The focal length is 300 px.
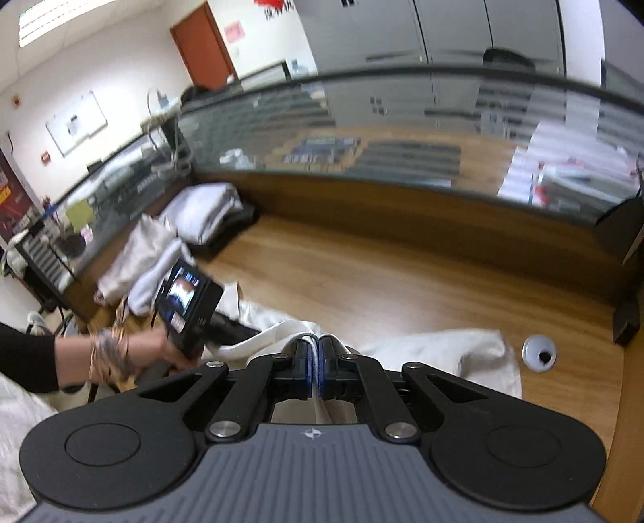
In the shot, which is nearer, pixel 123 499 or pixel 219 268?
pixel 123 499

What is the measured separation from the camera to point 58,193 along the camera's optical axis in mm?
2607

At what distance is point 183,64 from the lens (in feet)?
10.109

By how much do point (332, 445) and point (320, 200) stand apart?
0.635m

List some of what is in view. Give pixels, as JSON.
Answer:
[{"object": "shirt", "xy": [435, 354]}, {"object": "grey cable grommet", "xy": [539, 354]}, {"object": "black block", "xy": [626, 322]}]

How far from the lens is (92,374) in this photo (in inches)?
13.49

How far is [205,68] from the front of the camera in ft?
9.750

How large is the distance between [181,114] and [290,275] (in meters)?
0.589

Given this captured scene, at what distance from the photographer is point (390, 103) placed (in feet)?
1.345

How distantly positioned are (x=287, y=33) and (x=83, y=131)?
2.600 metres

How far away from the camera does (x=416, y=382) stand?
77mm

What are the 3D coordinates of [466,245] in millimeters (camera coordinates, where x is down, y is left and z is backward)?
(-52, -282, -496)

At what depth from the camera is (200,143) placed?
79.5cm

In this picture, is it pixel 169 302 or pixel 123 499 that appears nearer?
pixel 123 499

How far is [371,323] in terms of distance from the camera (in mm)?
511

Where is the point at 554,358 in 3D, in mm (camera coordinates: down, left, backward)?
(114, -330, -299)

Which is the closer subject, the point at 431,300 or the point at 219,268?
the point at 431,300

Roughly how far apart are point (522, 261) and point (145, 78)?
4.226m
